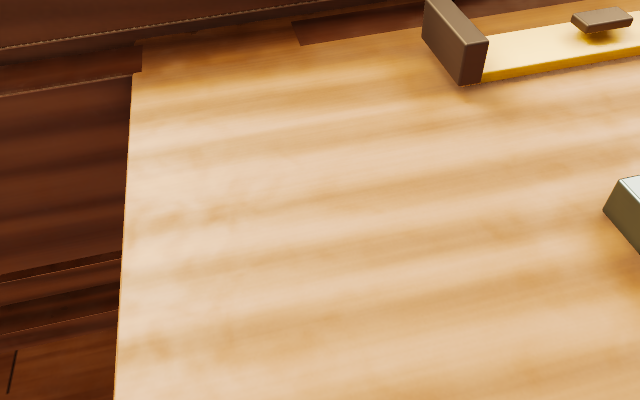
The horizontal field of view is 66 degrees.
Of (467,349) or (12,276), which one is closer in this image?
(467,349)

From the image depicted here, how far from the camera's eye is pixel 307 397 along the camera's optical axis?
218 mm

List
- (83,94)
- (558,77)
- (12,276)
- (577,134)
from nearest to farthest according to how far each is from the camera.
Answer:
1. (577,134)
2. (558,77)
3. (83,94)
4. (12,276)

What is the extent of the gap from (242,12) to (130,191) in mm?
223

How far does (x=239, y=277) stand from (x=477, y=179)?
155 millimetres

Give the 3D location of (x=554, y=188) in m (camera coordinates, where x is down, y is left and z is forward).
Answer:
(-0.007, -0.141, 0.297)

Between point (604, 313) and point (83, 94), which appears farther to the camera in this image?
point (83, 94)

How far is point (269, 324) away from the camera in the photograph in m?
0.243

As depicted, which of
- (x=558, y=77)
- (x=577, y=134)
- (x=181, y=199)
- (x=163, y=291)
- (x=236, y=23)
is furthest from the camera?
(x=236, y=23)

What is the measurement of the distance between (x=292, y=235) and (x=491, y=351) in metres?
0.119

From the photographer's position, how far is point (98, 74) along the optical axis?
40.9cm

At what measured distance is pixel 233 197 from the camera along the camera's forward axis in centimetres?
30.4

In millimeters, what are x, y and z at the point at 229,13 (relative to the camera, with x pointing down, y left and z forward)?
(-170, 83, 451)

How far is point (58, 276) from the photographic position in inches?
32.21

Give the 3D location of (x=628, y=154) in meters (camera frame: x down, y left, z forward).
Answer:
(-0.029, -0.196, 0.314)

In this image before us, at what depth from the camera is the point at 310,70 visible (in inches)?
15.67

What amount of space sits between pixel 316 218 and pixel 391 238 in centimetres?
4.5

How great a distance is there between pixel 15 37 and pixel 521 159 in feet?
1.373

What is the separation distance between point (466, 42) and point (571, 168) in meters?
0.107

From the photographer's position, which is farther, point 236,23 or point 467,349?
point 236,23

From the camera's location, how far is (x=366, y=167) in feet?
1.040

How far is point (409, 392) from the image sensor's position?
21.7 centimetres

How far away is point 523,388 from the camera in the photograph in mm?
216
